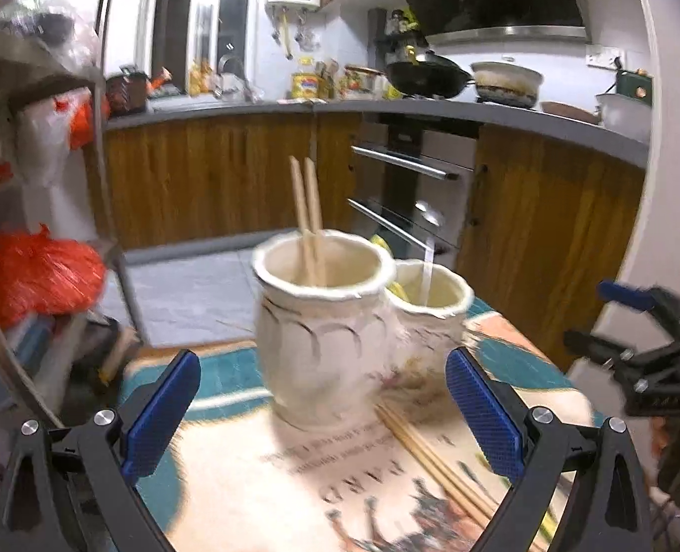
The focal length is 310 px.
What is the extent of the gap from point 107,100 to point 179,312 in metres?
1.121

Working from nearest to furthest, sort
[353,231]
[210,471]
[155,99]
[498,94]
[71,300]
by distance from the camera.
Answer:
[210,471] → [71,300] → [498,94] → [353,231] → [155,99]

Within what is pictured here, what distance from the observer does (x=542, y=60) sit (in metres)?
0.758

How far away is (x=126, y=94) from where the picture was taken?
1.022 m

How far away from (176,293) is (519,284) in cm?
129.4

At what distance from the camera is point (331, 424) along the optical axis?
20.9 centimetres

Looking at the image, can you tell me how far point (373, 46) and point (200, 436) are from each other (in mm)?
2104

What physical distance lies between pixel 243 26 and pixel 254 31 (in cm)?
14.4

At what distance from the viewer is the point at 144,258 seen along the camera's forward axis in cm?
138.2

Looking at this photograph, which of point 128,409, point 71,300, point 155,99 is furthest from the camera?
point 155,99

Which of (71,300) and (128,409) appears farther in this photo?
(71,300)

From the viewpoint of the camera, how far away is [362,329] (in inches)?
6.60

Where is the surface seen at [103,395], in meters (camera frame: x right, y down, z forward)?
(-0.519, 0.272, 0.491)

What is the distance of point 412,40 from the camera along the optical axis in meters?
1.273

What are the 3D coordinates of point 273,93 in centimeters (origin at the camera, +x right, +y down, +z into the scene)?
(-41.8, -119.1, 171.2)

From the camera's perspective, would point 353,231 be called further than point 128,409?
Yes

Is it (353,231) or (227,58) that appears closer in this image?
(353,231)

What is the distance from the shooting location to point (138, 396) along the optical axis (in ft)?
0.236

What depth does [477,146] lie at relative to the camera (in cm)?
62.0

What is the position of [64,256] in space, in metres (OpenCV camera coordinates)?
(-0.486, -0.032, 0.378)

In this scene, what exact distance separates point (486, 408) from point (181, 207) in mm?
1575

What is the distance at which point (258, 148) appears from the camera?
1392mm

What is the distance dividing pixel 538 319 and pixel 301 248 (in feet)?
1.878
